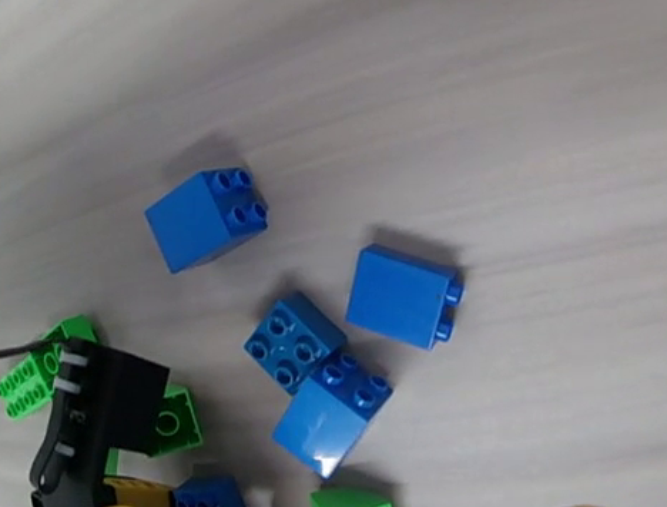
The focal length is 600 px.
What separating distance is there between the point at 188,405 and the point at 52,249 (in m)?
0.13

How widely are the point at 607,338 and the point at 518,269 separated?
0.05 metres

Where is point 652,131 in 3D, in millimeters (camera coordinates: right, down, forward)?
(118, -45, 197)

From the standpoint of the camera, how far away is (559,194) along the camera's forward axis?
0.22 metres

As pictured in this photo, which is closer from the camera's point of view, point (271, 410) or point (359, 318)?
point (359, 318)

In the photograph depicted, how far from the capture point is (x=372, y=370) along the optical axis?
264mm

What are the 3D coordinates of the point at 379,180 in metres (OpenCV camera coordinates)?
(0.019, -0.030, 0.246)

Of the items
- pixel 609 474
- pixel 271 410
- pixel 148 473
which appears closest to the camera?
pixel 609 474

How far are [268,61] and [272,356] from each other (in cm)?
13.0

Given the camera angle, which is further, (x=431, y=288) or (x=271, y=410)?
(x=271, y=410)

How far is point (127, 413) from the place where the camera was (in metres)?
0.23

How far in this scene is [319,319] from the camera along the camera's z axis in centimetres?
26.2

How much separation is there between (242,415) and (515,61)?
0.694 feet

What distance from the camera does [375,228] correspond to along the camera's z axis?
25.1 cm

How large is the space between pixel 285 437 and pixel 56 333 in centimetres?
16.5

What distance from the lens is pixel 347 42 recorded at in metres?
0.24

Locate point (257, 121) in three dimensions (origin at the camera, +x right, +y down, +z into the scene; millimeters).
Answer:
(-35, -59, 265)

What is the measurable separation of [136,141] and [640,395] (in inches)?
10.52

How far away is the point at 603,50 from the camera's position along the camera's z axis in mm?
199

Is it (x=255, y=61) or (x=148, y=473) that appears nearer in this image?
(x=255, y=61)

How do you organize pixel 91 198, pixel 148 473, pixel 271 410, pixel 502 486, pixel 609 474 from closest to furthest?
pixel 609 474 < pixel 502 486 < pixel 271 410 < pixel 91 198 < pixel 148 473

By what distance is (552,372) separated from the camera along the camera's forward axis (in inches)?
9.05

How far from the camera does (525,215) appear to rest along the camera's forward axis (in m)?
0.22
